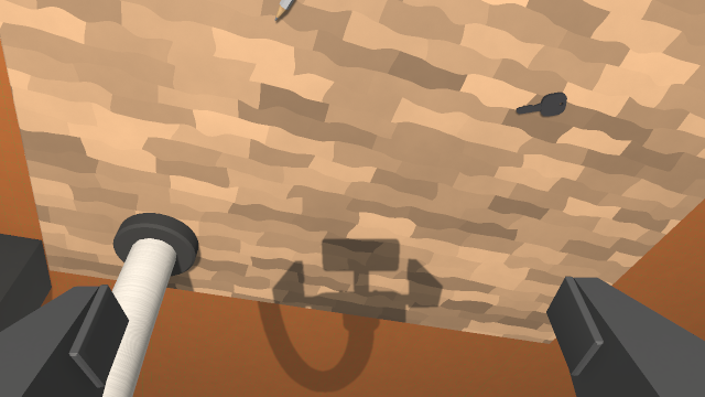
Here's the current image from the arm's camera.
does the key at 546,105 exceed 30cm in distance from the camera
Answer yes or no.
=> yes
depth check: the surface at 149,354 beyond the surface at 413,29? Answer yes or no.
=> yes
Which is nearer to us in this shot, the surface at 248,358 or the surface at 465,42? Reply in plain English.
=> The surface at 465,42 sits closer.
